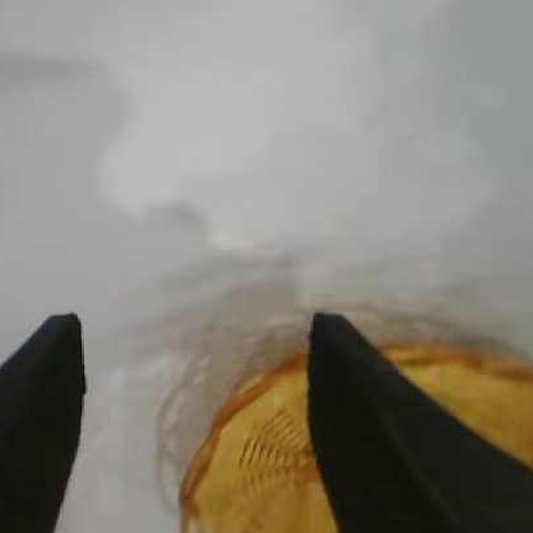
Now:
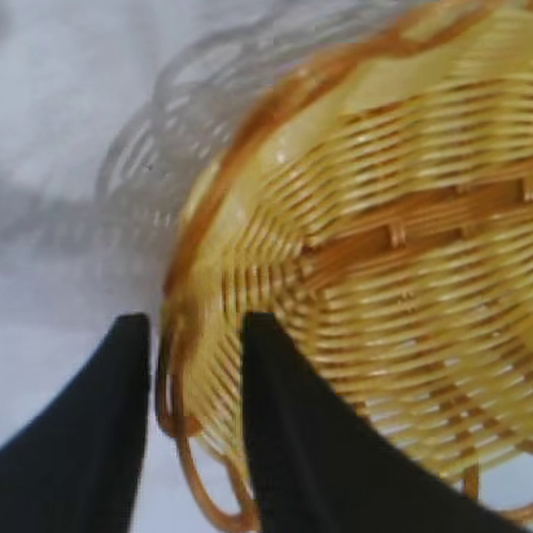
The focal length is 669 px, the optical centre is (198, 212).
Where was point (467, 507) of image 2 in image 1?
on the gripper
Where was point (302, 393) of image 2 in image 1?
on the gripper
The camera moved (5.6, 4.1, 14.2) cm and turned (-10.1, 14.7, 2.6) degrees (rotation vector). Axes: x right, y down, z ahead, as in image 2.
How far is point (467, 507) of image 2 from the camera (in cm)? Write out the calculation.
Same point in image 1: it moves with the camera, so can't triangulate
Depth by eye ≈ 6.6 cm
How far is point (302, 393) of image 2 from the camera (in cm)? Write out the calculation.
Same point in image 1: it moves with the camera, so can't triangulate
Depth by eye ≈ 9.9 cm
